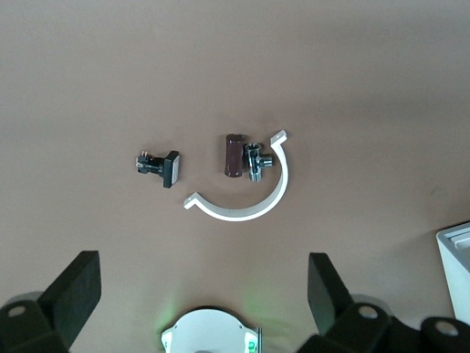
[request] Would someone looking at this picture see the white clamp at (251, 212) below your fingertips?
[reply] No.
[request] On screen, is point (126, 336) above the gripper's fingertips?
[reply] No.
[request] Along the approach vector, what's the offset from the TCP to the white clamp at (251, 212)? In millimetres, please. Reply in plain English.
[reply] For the fingertips to be even with the white clamp at (251, 212), the arm must advance 403 millimetres.
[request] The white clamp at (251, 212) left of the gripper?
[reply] no
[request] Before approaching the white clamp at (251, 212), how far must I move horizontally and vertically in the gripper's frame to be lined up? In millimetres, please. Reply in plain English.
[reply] The in-plane displacement from the gripper axis to the white clamp at (251, 212) amounts to 50 millimetres right and 94 millimetres down.
